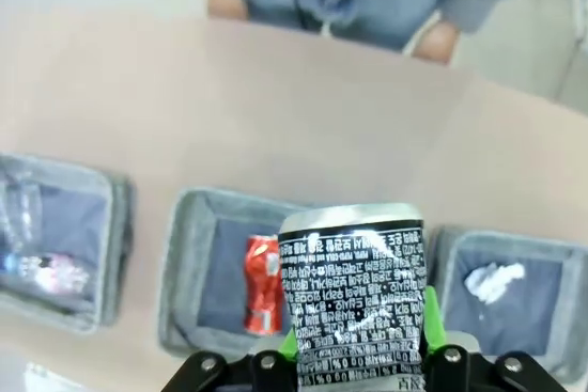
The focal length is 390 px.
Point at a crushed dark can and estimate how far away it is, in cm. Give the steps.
Position in the image: (353, 260)
Opposite edges: (295, 333), (422, 324)
Apparent size = √((422 - 295)² + (333 - 324)²) = 127 px
Physical size ≈ 3.6 cm
Distance = focal length × physical size / apparent size = 390 × 3.6 / 127 = 11.1 cm
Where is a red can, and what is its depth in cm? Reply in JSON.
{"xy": [262, 261], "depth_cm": 48.1}
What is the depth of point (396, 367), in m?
0.10
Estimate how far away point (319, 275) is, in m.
0.11
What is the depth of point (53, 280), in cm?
44.1
